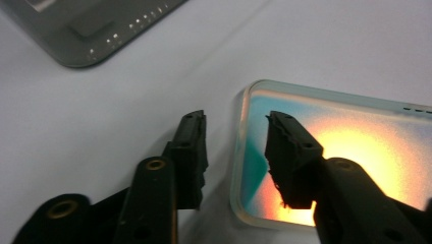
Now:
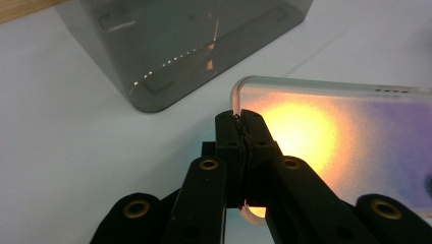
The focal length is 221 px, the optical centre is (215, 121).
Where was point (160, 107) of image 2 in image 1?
[95, 59]
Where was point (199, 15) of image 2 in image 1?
out of view
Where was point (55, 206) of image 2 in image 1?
out of view
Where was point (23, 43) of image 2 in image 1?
out of view
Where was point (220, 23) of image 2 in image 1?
out of view
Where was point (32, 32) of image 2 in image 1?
out of view
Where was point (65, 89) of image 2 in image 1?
out of view
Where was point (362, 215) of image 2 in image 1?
on the gripper
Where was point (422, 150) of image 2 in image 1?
out of view
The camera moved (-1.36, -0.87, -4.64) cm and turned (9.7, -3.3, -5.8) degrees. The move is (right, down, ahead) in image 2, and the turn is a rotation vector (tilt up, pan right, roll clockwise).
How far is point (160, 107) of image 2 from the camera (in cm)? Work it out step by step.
Match in image 1: (95, 59)
Lens distortion: small
Without the rotation = (95, 59) rotated by (-9.7, 3.3, 5.8) degrees = (119, 89)
Disparity in x = 119 - 160 = -41 px
Pixels from centre = 119 - 215 = -96 px
Depth = (focal length * move right - pixels from centre * move ahead) / disparity = (221 * (-1.36) - (-96) * (-4.64)) / (-41) = (-300.56 - 445.44) / (-41) = -746 / (-41) = 18.2 cm
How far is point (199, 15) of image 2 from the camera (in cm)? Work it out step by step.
Match in image 1: out of view, so can't triangulate
Depth by eye: about 23.2 cm
